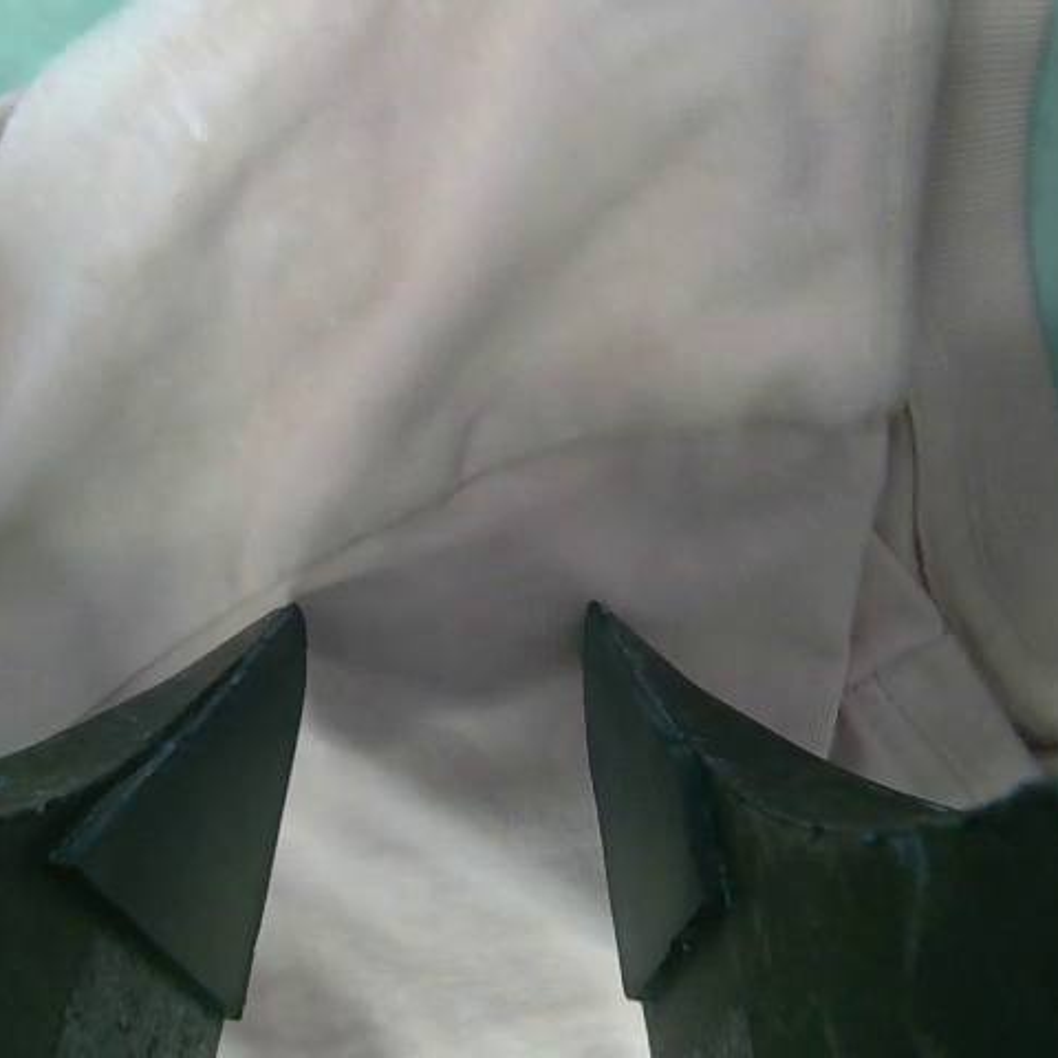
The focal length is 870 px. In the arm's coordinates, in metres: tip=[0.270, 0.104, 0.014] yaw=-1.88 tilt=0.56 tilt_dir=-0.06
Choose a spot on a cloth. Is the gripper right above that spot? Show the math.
Cloth: pixel (441, 325)
Going straight down, the gripper lands at: (440, 632)
Error right in the image ≈ 0.002 m
Error up in the image ≈ 0.052 m
Image right, in the arm's axes = (cos(yaw), sin(yaw)) = (cos(-1.88), sin(-1.88)) = (-0.304, -0.953)
Image up, in the arm's axes = (-sin(yaw), cos(yaw)) = (0.953, -0.304)
Move = error right · image right + error up · image up = 0.002 · (-0.304, -0.953) + 0.052 · (0.953, -0.304) = (0.049, -0.018) m
New position = tip + move = (0.270, 0.104) + (0.049, -0.018) = (0.319, 0.086) m
Distance to move = √(0.049² + (-0.018)²) = 0.052 m
Lined up (within 0.02 m)? 0.052 ≥ 0.02, so no
